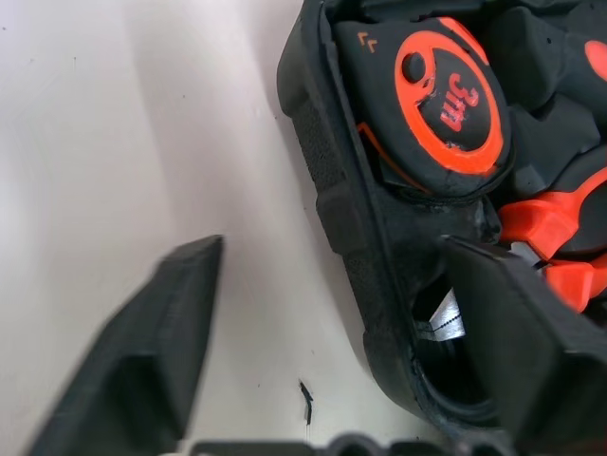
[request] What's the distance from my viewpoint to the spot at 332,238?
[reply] 11.3 cm
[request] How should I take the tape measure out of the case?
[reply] Grip it firmly by the sides of its body and lift it straight up out of its slot.
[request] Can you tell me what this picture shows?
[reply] A black case holding a black and orange tape measure and other black and orange items sits on a pale surface, with dark gripper fingers in the foreground.
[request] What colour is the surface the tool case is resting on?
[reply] It is a pale, whitish colour.
